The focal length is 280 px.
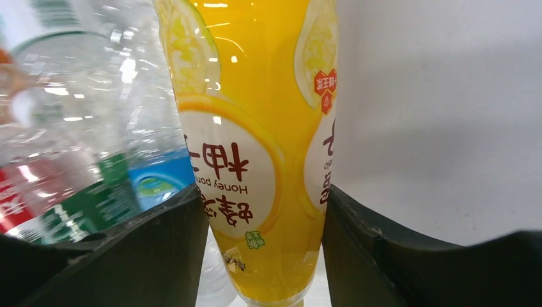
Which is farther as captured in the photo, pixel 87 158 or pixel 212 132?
pixel 87 158

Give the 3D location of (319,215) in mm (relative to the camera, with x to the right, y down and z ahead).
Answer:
(21, 26, 111)

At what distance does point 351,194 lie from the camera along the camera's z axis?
7.76 inches

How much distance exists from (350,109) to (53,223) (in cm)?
22.6

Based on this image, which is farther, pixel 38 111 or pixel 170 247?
pixel 38 111

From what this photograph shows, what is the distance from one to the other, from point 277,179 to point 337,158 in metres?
0.109

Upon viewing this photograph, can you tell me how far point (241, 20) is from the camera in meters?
0.075

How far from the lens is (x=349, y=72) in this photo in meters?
0.181

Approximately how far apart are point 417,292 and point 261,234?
2.41 inches

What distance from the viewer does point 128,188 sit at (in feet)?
0.744

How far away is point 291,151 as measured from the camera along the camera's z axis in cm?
9.2

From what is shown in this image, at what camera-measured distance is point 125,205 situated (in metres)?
0.218

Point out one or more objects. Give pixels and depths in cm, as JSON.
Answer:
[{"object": "yellow bottle", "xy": [255, 96], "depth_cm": 8.3}]

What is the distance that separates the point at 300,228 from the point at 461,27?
0.152 metres

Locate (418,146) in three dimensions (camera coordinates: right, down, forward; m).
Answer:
(0.097, -0.004, 0.179)

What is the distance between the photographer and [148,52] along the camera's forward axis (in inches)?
6.71

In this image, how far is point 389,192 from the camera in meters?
0.190
